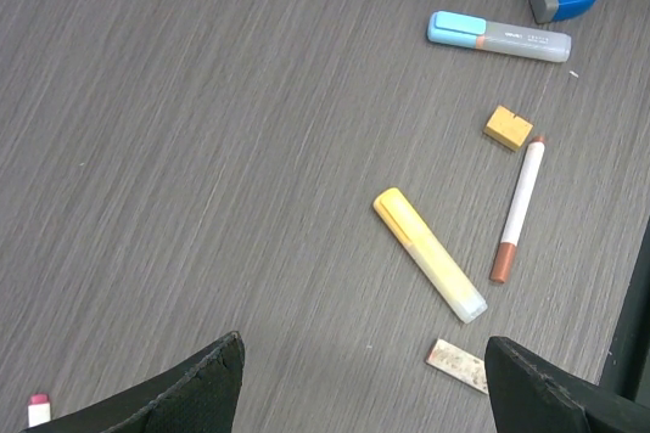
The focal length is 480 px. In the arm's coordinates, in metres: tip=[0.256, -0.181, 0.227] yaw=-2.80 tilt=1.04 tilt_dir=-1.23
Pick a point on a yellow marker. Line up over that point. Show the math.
Yellow marker: at (412, 232)
Going straight down, the gripper lands at: (369, 355)
Error right in the picture ≈ 0.031 m
Error up in the picture ≈ 0.091 m
Picture right, in the arm's axes = (cos(yaw), sin(yaw)) = (cos(-2.80), sin(-2.80)) = (-0.942, -0.335)
Picture up, in the arm's axes = (-sin(yaw), cos(yaw)) = (0.335, -0.942)
Move = error right * picture right + error up * picture up = 0.031 * (-0.942, -0.335) + 0.091 * (0.335, -0.942) = (0.001, -0.096) m
Goal = tip + move = (0.256, -0.181) + (0.001, -0.096) = (0.257, -0.277) m
Length of the move = sqrt(0.001^2 + (-0.096)^2) = 0.096 m
Lined up before the move (within 0.02 m)? 0.096 >= 0.02, so no
